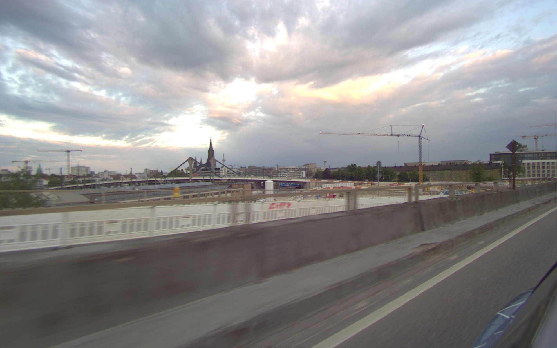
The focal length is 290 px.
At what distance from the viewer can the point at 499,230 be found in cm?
729

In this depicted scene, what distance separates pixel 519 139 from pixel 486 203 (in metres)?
5.45

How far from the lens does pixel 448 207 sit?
291 inches

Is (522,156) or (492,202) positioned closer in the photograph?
(492,202)

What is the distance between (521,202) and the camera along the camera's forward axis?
1203 centimetres

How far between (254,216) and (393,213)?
6.69 meters

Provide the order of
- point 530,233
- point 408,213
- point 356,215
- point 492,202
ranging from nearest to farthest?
point 408,213 < point 530,233 < point 492,202 < point 356,215

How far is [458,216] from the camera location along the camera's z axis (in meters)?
7.71

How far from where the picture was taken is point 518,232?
276 inches

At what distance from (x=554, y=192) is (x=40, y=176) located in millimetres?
60527

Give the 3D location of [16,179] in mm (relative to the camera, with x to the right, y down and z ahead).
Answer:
(-37711, 1314, 42010)

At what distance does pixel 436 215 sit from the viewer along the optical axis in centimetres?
685

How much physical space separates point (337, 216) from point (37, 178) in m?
50.3

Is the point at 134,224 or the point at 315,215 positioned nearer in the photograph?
the point at 134,224

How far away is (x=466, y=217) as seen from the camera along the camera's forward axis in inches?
318

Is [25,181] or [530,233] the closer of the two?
[530,233]

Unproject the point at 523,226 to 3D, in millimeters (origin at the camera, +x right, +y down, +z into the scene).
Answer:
(6747, 1449, 7799)

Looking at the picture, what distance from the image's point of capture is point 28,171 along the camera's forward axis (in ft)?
147

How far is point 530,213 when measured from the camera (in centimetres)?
1018

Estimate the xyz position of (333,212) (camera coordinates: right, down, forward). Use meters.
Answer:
(3.03, 2.08, 14.95)

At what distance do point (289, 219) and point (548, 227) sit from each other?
8.43 m

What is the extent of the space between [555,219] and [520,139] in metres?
4.73

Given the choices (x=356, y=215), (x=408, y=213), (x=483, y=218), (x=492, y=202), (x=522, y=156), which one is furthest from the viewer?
(x=356, y=215)
